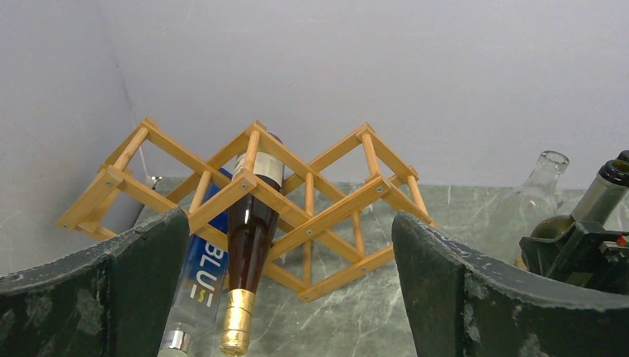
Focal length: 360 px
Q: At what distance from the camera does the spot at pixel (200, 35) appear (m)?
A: 0.594 m
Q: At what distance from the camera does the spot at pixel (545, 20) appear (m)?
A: 0.584 m
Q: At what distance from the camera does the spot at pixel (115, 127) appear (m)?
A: 0.618 m
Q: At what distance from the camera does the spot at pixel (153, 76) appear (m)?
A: 0.638 m
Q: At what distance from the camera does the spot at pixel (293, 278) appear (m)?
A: 0.522 m
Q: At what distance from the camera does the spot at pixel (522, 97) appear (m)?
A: 0.668 m
